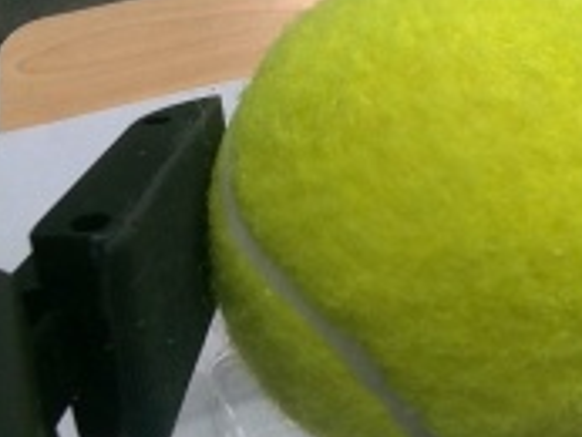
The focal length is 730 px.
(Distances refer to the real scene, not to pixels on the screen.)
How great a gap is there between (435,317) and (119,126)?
0.263 m

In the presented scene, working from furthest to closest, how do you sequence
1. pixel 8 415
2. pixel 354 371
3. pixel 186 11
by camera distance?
pixel 186 11 > pixel 354 371 > pixel 8 415

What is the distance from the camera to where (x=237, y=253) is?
0.094 metres

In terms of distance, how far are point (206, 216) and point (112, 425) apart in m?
0.030

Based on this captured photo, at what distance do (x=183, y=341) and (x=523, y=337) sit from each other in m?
0.043

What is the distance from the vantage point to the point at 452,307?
0.079 m

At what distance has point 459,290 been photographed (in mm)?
78

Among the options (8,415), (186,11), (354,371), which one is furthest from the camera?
(186,11)

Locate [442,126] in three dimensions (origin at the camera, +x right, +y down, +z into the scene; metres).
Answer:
(0.017, -0.010, 0.078)

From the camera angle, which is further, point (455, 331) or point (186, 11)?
point (186, 11)

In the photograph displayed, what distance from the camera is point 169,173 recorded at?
0.093 meters

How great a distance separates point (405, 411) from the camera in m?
0.085

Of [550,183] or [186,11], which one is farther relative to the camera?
[186,11]

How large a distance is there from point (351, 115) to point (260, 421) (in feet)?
0.531

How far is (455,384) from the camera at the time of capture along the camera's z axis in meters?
0.082

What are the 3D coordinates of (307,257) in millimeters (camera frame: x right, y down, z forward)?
(2, 4, 86)

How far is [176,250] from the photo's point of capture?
0.094 meters

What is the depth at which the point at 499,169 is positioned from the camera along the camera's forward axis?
2.99 inches

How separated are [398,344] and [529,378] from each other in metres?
0.015

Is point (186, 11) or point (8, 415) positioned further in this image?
point (186, 11)

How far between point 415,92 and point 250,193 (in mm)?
25

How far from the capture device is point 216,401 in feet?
0.763

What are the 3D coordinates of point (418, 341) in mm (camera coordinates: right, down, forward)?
(15, 14, 81)
